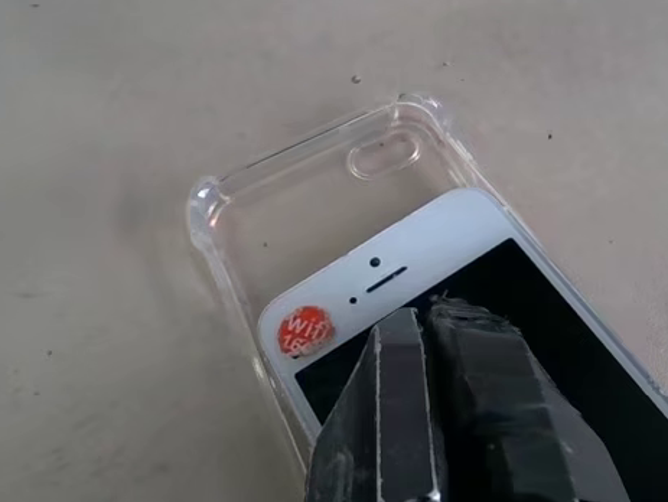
### Straight-line distance, the phone @ (x=404, y=264) to the surface at (x=423, y=119)? Tell me briefly.
Straight-line distance, the phone @ (x=404, y=264) to the surface at (x=423, y=119): 38 mm.

### Say the depth of the phone @ (x=404, y=264). Answer in a sentence.
Seen from the camera, the phone @ (x=404, y=264) lies at a depth of 112 mm.

### What distance is the case @ (x=293, y=179) from the camera at? Answer in a sentence.
In this image, the depth of the case @ (x=293, y=179) is roughly 129 mm.

### What is the depth value of the surface at (x=423, y=119)? Answer in a sentence.
The surface at (x=423, y=119) is at a depth of 129 mm.

### I need the actual distance from the case @ (x=293, y=179) to the surface at (x=84, y=496), not the on-screen one. Answer in a sentence.
The case @ (x=293, y=179) and the surface at (x=84, y=496) sit about 76 mm from each other.

